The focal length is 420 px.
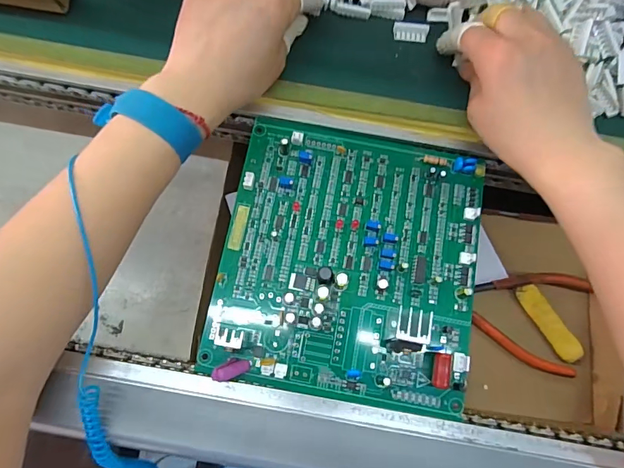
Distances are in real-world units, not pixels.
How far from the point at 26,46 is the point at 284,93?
7.68 inches

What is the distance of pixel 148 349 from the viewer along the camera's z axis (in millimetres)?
375

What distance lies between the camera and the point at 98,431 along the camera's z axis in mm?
251

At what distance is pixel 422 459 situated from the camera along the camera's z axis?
256 millimetres

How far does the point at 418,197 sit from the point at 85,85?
271 mm

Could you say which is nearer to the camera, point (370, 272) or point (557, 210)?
point (557, 210)

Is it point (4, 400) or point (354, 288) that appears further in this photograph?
point (354, 288)

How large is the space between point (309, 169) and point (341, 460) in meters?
0.195

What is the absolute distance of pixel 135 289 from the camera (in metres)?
0.390

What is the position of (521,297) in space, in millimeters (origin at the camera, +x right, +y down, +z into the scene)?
(196, 59, 391)

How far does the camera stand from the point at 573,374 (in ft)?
1.211

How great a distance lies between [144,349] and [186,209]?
0.439 feet

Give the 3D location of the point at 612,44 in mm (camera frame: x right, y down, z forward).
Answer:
(240, -151, 334)

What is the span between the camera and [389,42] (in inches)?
13.28

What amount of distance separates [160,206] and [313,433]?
0.837 feet

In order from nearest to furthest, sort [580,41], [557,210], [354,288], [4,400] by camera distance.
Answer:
1. [4,400]
2. [557,210]
3. [354,288]
4. [580,41]

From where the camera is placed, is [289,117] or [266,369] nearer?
[266,369]

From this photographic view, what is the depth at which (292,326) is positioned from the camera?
11.22 inches

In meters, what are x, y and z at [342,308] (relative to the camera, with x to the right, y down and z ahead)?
(0.021, 0.051, 0.288)

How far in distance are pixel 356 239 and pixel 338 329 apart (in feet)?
0.211

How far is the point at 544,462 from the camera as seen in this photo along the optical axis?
0.258m

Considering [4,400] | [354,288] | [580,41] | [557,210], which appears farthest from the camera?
[580,41]

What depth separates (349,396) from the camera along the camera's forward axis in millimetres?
274
